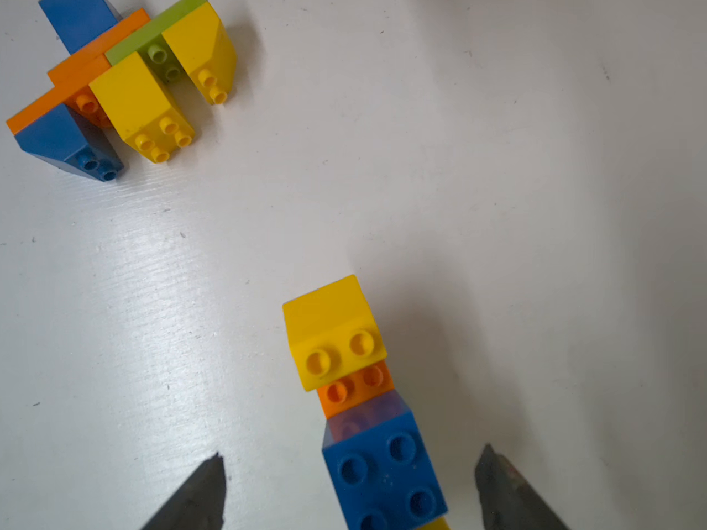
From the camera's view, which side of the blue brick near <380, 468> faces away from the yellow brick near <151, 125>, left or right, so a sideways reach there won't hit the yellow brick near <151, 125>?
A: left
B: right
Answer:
B
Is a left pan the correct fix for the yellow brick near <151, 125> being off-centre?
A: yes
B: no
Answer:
A
